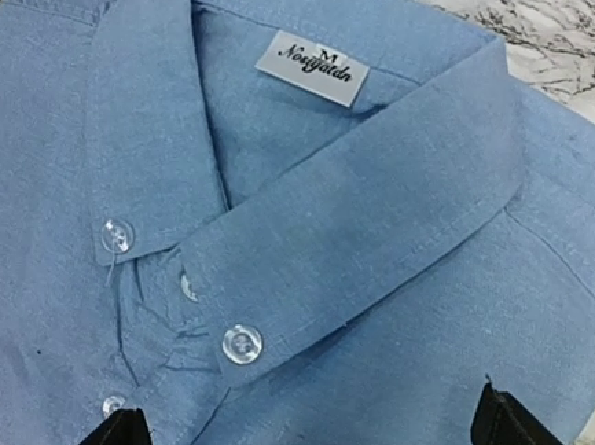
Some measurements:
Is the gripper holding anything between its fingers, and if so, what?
No, the gripper's fingers are apart with nothing clearly held between them.
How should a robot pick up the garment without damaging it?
Pinch the cloth gently, avoiding the buttons
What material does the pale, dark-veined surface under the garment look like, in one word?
Marble
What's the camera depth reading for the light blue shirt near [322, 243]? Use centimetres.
13.6 centimetres
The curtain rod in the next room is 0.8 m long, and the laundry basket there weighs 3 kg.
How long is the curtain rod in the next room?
0.8 m
